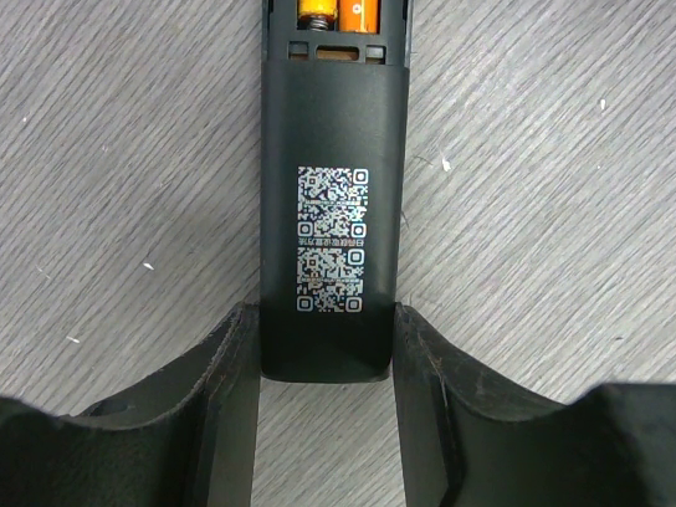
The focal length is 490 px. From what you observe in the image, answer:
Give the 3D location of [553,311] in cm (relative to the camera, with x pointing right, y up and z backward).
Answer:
(6.9, -1.9, -15.6)

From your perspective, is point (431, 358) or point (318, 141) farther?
point (318, 141)

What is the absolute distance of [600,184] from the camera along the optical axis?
14.8 cm

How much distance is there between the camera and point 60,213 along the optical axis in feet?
0.472

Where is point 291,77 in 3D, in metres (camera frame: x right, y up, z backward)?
(-0.012, 0.045, -0.125)

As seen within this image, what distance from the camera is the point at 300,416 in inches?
6.27

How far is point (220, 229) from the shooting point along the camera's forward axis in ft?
0.481

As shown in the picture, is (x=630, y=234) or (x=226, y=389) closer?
(x=226, y=389)

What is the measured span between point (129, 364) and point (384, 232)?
91 millimetres

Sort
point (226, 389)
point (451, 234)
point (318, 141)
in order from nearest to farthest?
point (226, 389) < point (318, 141) < point (451, 234)

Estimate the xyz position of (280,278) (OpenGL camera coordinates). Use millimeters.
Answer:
(-16, -7, -134)

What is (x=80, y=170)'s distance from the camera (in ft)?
0.465

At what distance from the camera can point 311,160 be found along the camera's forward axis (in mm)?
129

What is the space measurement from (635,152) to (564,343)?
0.208 ft

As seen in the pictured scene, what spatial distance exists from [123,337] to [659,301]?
172mm

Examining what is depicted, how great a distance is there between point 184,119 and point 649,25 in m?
0.137

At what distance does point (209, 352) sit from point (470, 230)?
0.287ft

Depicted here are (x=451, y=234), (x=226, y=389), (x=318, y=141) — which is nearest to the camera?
(x=226, y=389)

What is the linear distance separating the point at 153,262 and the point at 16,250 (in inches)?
1.61

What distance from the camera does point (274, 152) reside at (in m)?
0.129

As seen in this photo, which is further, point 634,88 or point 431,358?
point 634,88

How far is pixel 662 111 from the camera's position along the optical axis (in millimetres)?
145

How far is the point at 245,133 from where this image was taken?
0.464 ft
